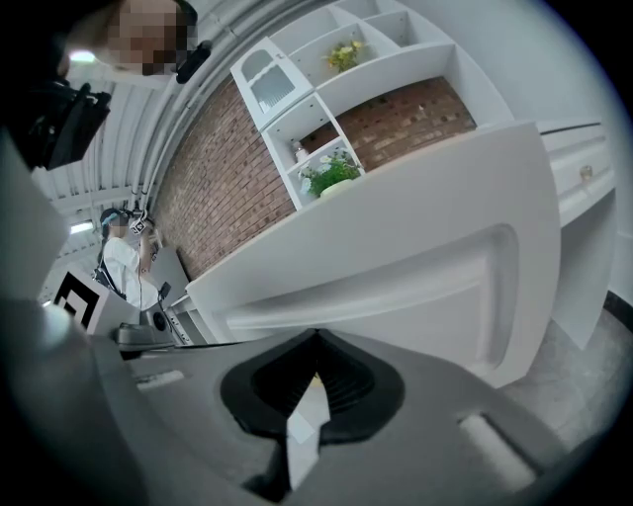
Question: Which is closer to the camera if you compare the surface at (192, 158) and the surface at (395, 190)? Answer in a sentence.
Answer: Between the surface at (192, 158) and the surface at (395, 190), the one more in the foreground is the surface at (395, 190).

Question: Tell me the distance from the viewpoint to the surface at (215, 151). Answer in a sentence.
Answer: Relative to the camera, the surface at (215, 151) sits at a depth of 40.2 inches.

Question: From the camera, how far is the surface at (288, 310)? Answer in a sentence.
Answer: The camera sees the surface at (288, 310) at a depth of 4.3 inches.

